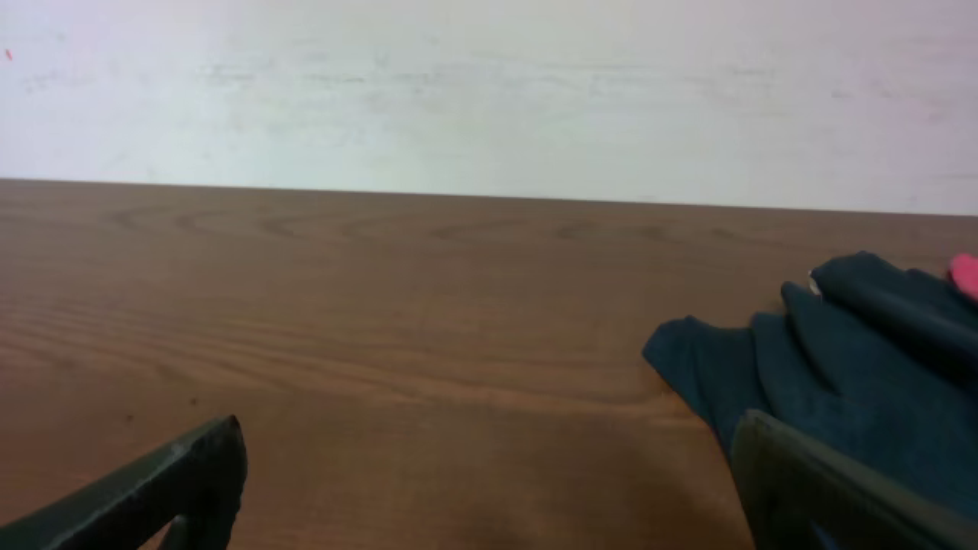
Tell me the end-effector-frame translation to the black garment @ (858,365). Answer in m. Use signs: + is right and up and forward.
[+0.23, -0.11, +0.18]
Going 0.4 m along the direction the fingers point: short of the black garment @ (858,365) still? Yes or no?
no
